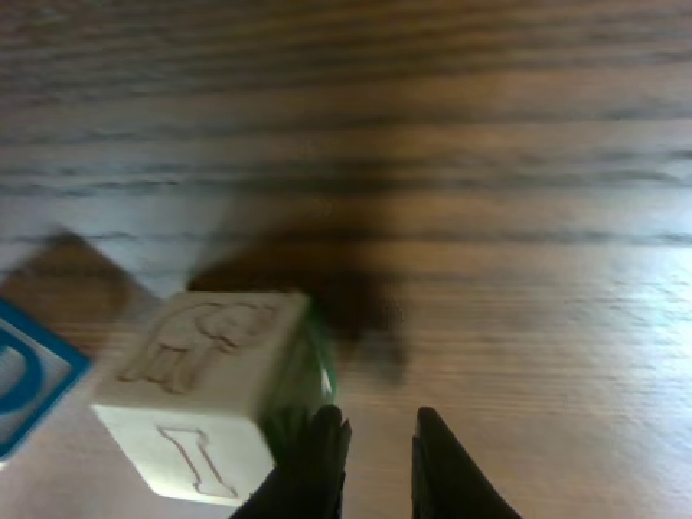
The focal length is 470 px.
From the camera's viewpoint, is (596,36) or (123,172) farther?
(123,172)

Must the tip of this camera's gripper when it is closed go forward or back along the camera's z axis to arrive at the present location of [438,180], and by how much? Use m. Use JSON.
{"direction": "back", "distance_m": 0.019}

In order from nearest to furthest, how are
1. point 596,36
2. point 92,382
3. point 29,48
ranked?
1. point 596,36
2. point 29,48
3. point 92,382

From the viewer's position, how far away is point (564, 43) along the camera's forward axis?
6.0 cm

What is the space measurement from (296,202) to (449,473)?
0.165 feet

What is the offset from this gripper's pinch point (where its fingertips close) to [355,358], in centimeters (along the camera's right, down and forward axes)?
(-0.4, -1.3, 0.8)

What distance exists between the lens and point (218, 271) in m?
0.098

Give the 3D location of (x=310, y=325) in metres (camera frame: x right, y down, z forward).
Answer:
(-0.007, 0.013, 0.092)

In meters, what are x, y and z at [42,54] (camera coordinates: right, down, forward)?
(-0.050, -0.034, 0.080)

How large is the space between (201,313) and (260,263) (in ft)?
0.048

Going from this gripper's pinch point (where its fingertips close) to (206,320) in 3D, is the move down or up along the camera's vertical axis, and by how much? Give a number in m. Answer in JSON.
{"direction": "up", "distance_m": 0.023}

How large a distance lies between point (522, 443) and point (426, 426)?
3.9cm

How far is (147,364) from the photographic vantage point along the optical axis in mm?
85

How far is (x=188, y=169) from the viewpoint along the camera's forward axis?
8.5cm

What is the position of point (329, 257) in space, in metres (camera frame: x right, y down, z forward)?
(-0.003, 0.000, 0.089)

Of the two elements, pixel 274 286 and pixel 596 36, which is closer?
pixel 596 36

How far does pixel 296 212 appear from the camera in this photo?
8.5 centimetres

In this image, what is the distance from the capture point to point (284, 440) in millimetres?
81

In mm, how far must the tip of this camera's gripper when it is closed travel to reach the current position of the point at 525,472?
45

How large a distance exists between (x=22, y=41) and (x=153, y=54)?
23 mm

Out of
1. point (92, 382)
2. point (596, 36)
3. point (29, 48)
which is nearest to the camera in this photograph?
point (596, 36)

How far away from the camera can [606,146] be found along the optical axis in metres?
0.066

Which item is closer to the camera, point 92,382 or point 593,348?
point 593,348

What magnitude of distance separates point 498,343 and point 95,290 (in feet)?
0.294

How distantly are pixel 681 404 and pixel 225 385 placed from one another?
3.46 inches

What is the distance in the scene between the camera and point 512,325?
8.8 centimetres

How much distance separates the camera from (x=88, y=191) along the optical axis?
94 mm
